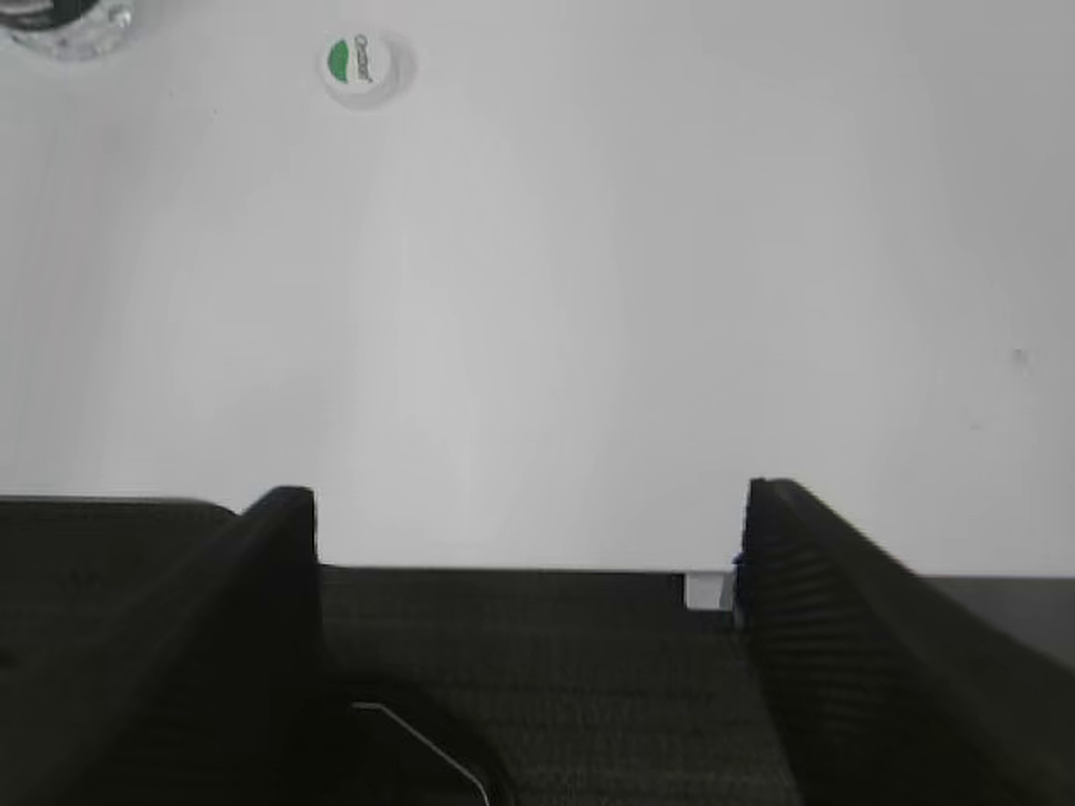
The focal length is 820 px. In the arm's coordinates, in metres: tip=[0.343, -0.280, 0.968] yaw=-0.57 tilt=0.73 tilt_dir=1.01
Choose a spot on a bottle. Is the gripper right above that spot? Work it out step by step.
Bottle: at (61, 29)
Where the gripper would land: (526, 615)
Gap right in the picture ≈ -0.191 m
Gap up in the picture ≈ 0.226 m
Picture right, in the arm's axes = (cos(yaw), sin(yaw)) = (cos(-0.57), sin(-0.57)) = (0.842, -0.540)
Picture up, in the arm's axes = (-sin(yaw), cos(yaw)) = (0.540, 0.842)
Move = gap right × picture right + gap up × picture up = -0.191 × (0.842, -0.540) + 0.226 × (0.540, 0.842) = (-0.039, 0.293) m
Goal = tip + move = (0.343, -0.280) + (-0.039, 0.293) = (0.304, 0.013) m
Distance to move = √((-0.039)² + 0.293²) = 0.296 m
Lined up (within 0.02 m)? 0.296 ≥ 0.02, so no
